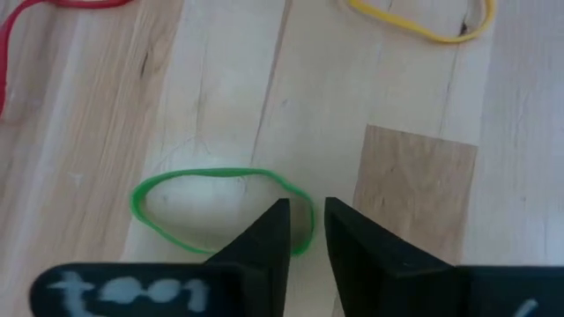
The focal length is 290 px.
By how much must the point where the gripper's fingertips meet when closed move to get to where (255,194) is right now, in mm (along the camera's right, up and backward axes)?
(-22, 6, -6)

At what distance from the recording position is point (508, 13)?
0.394 feet

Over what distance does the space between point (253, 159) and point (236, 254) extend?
0.06m

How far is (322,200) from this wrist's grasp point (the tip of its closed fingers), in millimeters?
8

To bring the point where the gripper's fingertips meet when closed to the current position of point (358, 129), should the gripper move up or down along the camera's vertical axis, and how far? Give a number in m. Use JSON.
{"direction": "up", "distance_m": 0.032}

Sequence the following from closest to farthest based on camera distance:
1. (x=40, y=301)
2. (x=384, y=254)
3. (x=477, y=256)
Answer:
(x=40, y=301), (x=384, y=254), (x=477, y=256)

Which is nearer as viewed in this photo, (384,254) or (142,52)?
(384,254)

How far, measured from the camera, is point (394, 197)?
114 millimetres

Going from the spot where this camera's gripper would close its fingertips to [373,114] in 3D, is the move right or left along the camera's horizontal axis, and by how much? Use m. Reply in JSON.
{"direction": "right", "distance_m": 0.027}

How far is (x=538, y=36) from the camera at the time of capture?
0.391 ft

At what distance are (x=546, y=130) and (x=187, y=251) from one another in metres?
0.15

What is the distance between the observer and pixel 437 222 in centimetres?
11.3

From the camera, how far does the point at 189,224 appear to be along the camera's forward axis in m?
0.12

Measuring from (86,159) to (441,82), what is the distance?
0.497ft

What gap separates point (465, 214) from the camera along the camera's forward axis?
4.46 inches

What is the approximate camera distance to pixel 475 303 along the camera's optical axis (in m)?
0.04

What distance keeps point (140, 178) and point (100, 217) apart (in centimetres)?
2.2

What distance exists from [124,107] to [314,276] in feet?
0.34

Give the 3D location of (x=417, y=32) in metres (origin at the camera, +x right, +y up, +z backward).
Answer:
(0.057, 0.055, -0.120)

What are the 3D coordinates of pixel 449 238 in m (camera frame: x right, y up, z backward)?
(0.066, -0.031, -0.113)

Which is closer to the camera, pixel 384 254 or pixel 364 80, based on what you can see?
pixel 384 254

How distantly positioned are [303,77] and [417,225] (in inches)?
2.99

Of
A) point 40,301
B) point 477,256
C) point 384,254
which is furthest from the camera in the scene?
point 477,256

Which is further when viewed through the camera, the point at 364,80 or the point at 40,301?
the point at 364,80

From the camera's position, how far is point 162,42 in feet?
0.40

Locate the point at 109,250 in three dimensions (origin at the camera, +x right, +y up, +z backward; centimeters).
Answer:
(-7.1, -3.6, -11.5)

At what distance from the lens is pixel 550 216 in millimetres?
113
